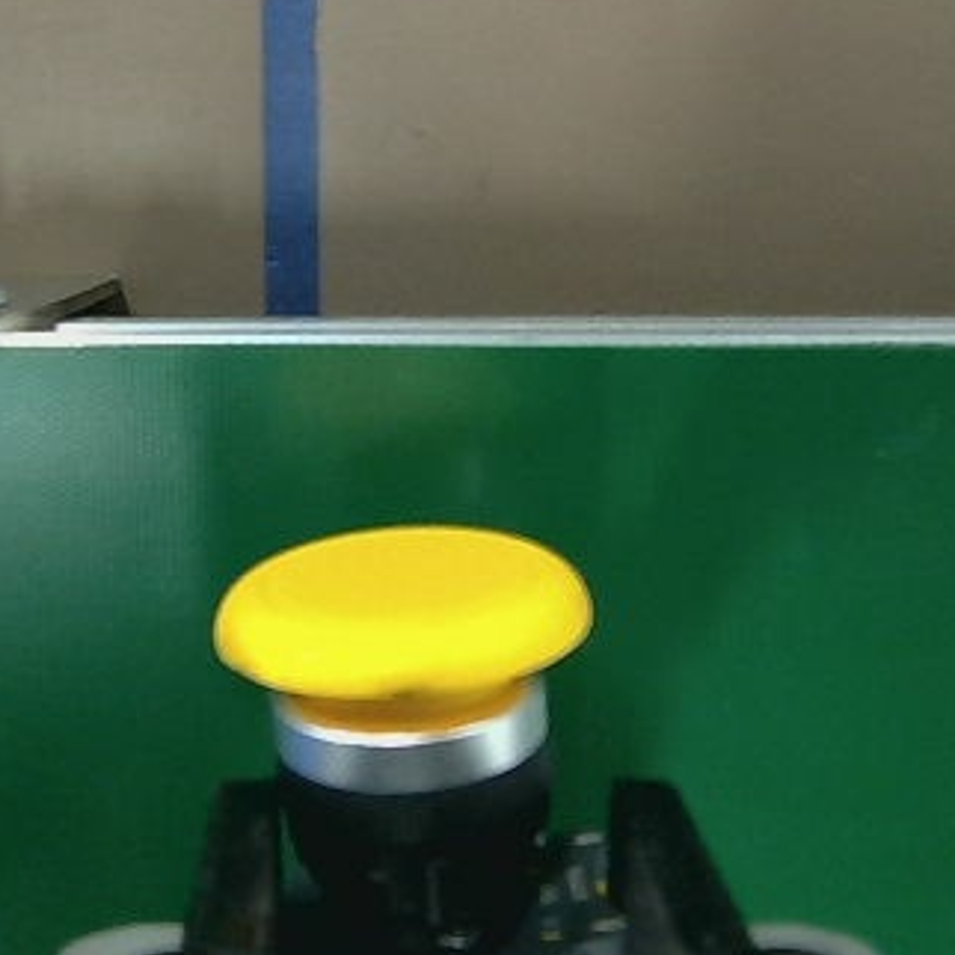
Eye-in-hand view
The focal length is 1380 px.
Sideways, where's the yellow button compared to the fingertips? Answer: 6 mm to the left.
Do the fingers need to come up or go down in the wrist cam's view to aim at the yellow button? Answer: Up.
